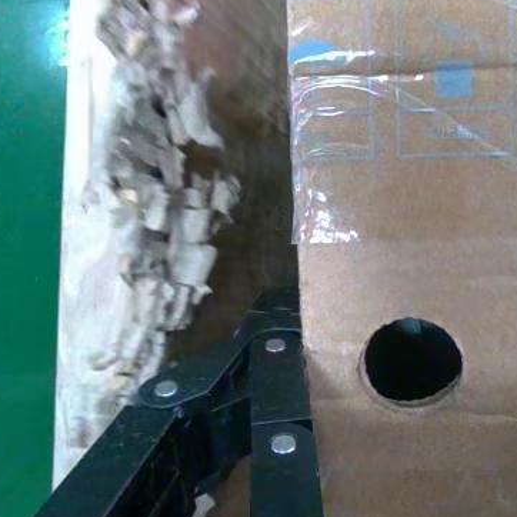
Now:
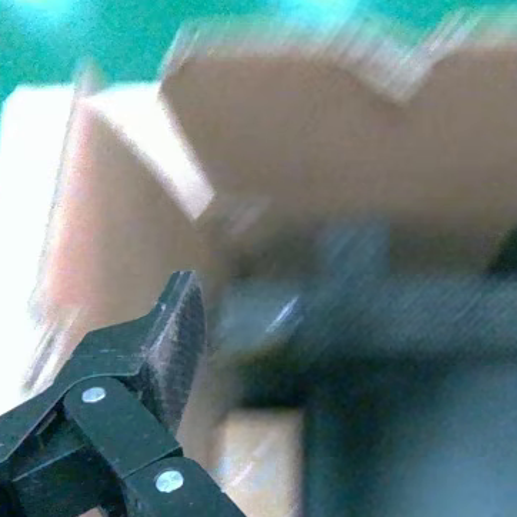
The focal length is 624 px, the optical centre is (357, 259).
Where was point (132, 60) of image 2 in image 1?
out of view
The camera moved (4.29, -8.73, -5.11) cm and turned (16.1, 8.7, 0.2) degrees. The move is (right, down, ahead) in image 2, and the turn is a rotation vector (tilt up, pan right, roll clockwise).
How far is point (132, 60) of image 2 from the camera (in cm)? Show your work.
Same point in image 1: out of view, so can't triangulate
Depth by eye: about 46.2 cm
